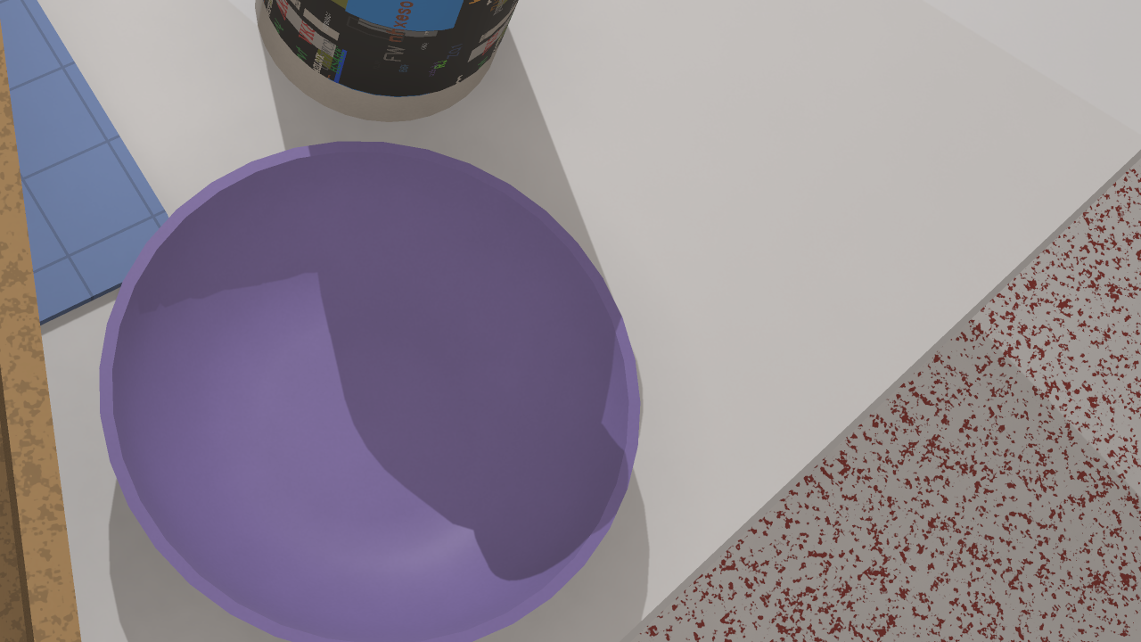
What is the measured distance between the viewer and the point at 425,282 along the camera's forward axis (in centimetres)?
50.4

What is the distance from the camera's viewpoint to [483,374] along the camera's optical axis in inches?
19.74

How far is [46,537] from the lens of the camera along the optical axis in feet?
0.969

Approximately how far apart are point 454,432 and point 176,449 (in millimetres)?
71

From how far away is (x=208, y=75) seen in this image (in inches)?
20.39

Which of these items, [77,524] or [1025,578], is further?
[1025,578]

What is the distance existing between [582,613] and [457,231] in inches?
4.09

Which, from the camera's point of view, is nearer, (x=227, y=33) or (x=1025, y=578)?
(x=227, y=33)

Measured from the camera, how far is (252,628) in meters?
0.468

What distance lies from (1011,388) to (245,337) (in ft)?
3.613

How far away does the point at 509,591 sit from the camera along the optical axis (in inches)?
18.28

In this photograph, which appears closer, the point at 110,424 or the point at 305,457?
the point at 110,424

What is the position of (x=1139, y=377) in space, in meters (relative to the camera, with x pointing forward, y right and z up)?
(1.534, 0.454, -0.045)

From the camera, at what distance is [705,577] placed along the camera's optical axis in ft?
4.546

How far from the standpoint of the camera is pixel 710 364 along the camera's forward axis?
523mm

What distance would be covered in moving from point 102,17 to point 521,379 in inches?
5.89

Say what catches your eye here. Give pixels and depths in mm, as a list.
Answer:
- bowl [369,397]: 492 mm

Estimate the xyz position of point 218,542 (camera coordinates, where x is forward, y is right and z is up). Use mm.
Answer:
(460, -84, -53)
